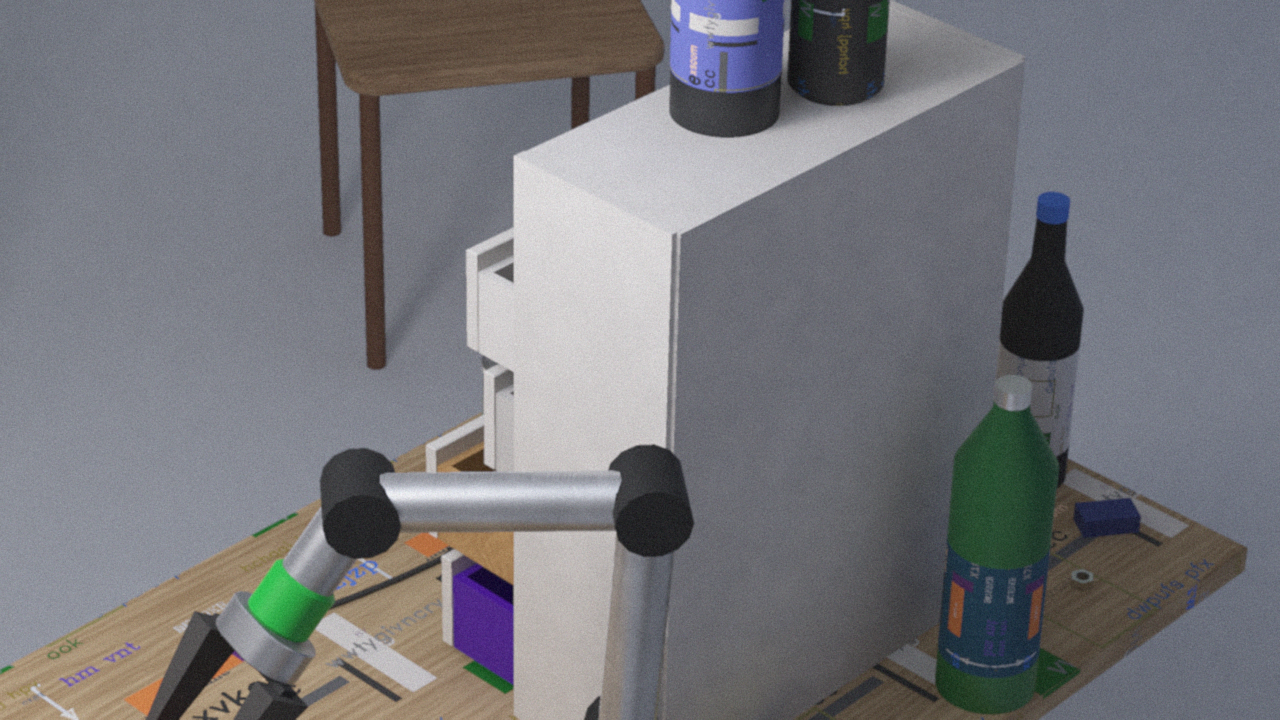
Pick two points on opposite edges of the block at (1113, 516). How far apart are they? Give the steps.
True size ~ 6.1 cm
Edge pixels: (1074, 521), (1139, 514)
Size in the image = sqrt((1139 - 1074)**2 + (521 - 514)**2) = 65 px
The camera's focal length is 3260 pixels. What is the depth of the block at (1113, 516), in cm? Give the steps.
Depth = focal length * true size / size in the image = 3260 * 6.1 / 65 = 305.9 cm
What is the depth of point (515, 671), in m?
2.78
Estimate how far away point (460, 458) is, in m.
2.79
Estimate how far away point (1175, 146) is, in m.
5.17
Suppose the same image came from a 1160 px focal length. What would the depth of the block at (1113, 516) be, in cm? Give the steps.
Depth = focal length * true size / size in the image = 1160 * 6.1 / 65 = 108.9 cm
